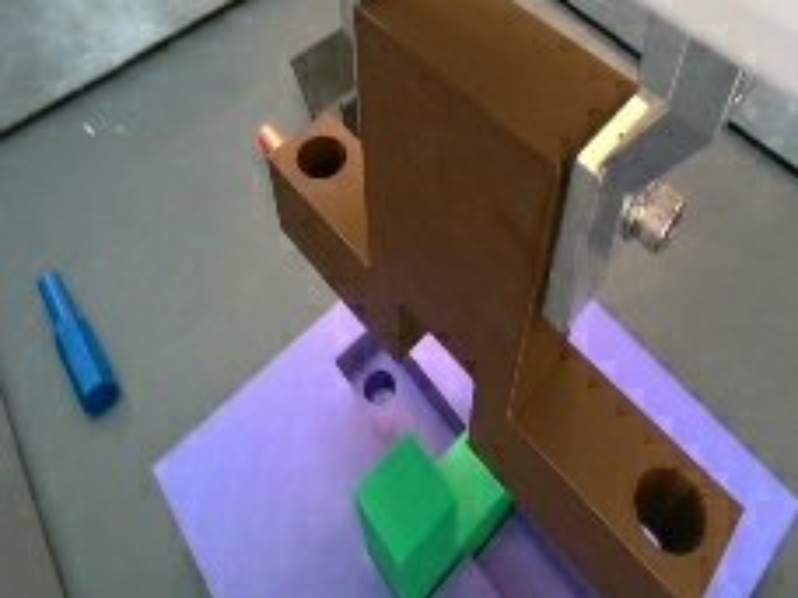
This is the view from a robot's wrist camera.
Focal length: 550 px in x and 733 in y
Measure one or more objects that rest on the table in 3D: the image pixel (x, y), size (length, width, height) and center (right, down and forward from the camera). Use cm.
blue plastic peg: [92, 379]; [9.8, 2.4, 2.0]; [-22.0, 2.3, 38.8] cm

